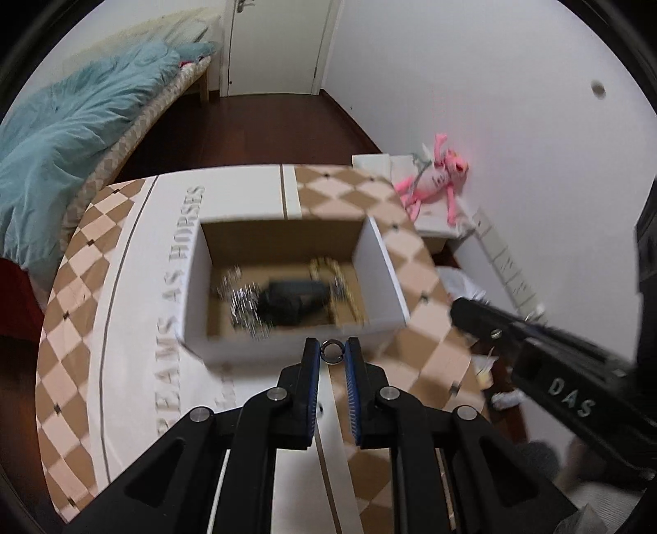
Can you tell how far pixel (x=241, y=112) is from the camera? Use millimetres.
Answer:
About 1491 mm from the camera.
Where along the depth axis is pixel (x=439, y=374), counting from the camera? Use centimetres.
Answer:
Close to 24.8 cm.
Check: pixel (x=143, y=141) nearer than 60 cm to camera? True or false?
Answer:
false
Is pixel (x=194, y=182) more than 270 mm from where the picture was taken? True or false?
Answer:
true
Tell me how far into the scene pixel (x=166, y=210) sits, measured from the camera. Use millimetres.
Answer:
Depth: 300 mm.
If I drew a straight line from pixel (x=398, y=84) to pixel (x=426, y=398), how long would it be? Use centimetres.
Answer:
About 132.9 cm, straight-line.
